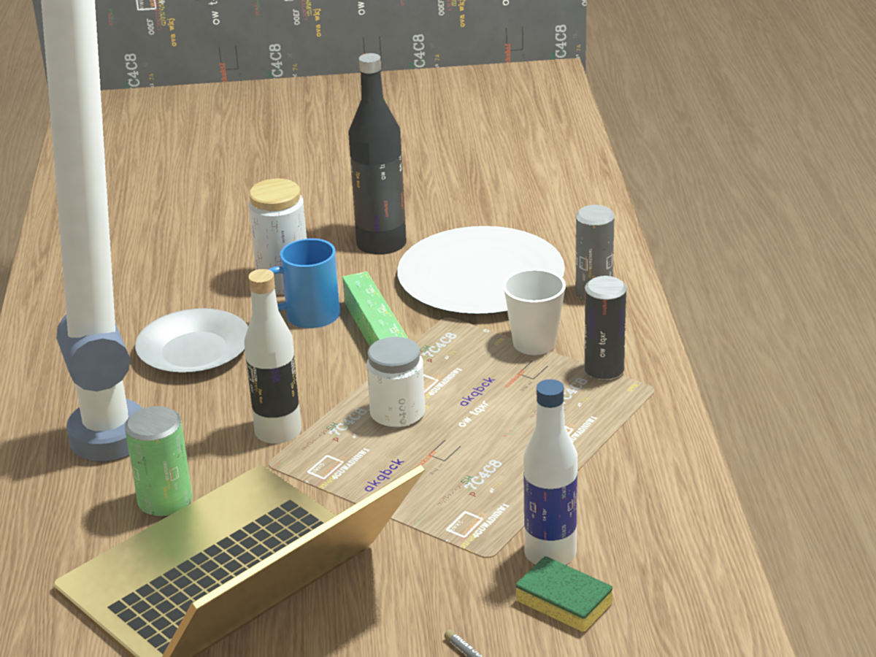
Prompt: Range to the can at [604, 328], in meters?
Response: about 2.21 metres

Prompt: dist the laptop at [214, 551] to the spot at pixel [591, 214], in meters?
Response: about 0.73 metres

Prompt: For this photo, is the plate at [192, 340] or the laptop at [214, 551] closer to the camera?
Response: the laptop

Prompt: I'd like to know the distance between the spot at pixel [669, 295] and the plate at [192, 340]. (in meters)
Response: about 1.54 metres

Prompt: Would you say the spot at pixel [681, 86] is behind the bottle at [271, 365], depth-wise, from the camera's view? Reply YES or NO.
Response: YES

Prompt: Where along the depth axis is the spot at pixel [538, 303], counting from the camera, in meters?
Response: about 2.25 metres

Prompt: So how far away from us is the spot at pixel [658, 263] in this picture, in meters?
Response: about 3.77 metres

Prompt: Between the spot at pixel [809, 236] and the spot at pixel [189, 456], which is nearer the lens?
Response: the spot at pixel [189, 456]

